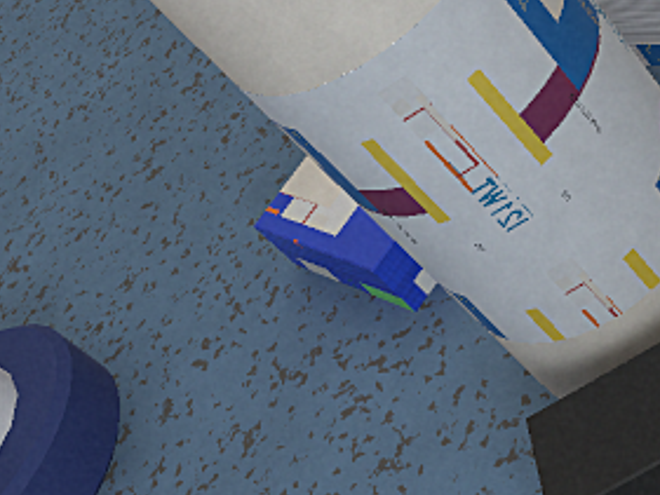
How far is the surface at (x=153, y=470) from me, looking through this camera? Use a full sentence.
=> The range from the camera to the surface at (x=153, y=470) is 58.7cm.
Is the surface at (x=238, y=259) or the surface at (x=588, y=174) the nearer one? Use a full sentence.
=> Measured from the camera, the closer of the surface at (x=238, y=259) and the surface at (x=588, y=174) is the surface at (x=588, y=174).
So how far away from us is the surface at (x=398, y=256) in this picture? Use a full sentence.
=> The camera is separated from the surface at (x=398, y=256) by 53.3cm.
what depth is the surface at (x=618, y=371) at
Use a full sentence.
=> The depth of the surface at (x=618, y=371) is 41.1cm.
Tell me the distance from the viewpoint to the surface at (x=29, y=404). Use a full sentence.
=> The camera is separated from the surface at (x=29, y=404) by 60.2cm.
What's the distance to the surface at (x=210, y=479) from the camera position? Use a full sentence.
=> Looking through the camera, the surface at (x=210, y=479) is about 56.2cm away.
